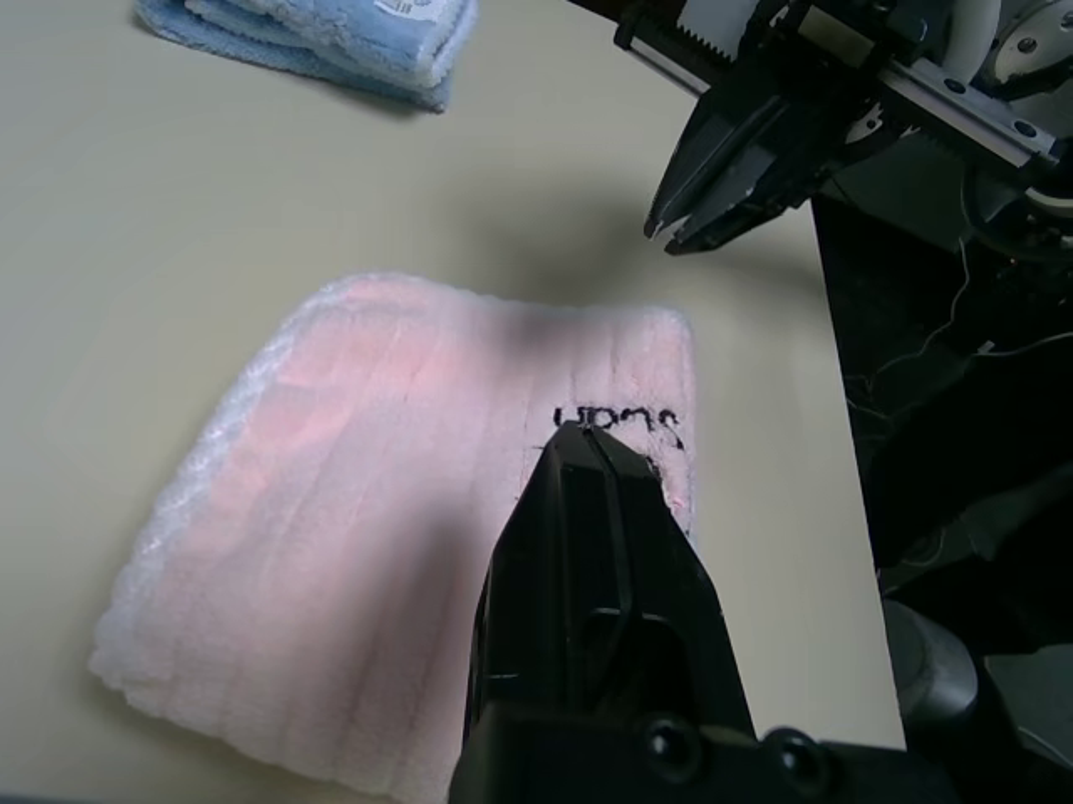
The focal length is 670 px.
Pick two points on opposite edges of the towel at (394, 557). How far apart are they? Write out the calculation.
Physical size ≈ 17.8 cm
Opposite edges: (262, 760), (558, 308)
Size in the image = √((558 − 262)² + (760 − 308)²) = 540 px
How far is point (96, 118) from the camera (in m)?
0.259
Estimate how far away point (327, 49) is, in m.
0.302
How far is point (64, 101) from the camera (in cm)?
25.9
